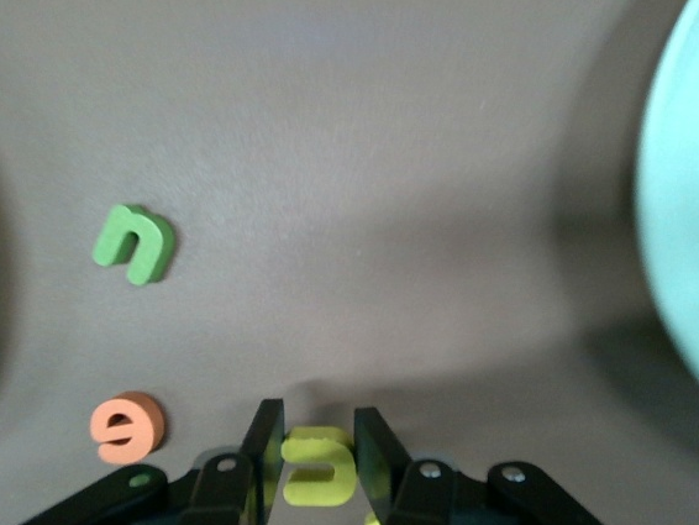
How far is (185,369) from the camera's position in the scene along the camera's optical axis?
0.182 metres

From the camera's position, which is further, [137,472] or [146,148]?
[146,148]

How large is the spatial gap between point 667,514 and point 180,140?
0.712ft

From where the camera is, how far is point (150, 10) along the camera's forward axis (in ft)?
0.554

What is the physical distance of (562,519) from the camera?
0.316ft

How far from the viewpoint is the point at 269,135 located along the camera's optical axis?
16.8 cm

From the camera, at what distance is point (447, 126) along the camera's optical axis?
0.525ft

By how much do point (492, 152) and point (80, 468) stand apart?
0.654 ft

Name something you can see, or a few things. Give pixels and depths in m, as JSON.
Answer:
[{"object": "small yellow letter", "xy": [341, 470], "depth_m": 0.158}]

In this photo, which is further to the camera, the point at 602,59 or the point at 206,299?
the point at 206,299

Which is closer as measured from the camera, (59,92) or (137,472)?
(137,472)

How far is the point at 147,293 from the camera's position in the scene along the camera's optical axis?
181 mm

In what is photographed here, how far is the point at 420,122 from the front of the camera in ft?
0.529

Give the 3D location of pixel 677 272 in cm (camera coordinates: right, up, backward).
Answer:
(9.2, -0.3, -13.1)

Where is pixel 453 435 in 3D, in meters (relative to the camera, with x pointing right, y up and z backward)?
(0.038, -0.062, -0.172)

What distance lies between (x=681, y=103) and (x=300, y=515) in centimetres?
18.9

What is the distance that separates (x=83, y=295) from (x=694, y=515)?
23.5 centimetres

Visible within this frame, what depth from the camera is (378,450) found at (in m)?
0.127
